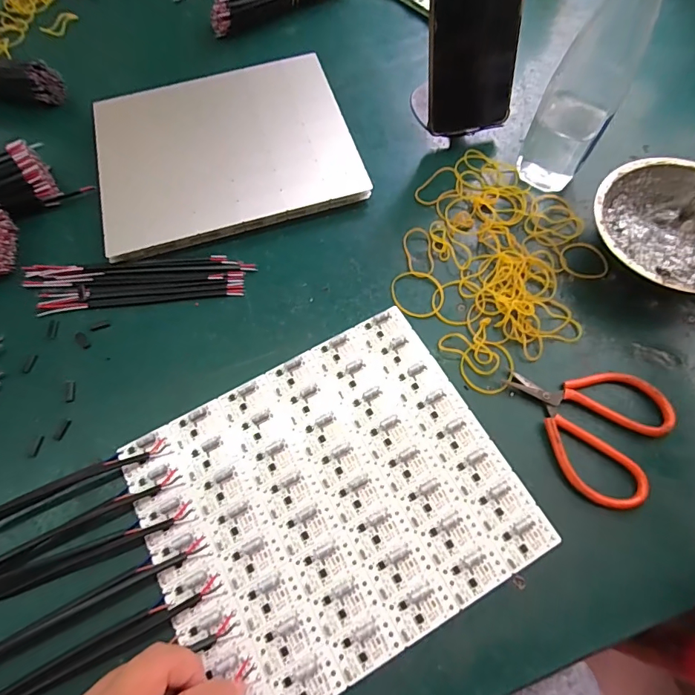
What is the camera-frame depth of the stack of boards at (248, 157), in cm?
42.2
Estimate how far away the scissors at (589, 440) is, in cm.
30.9
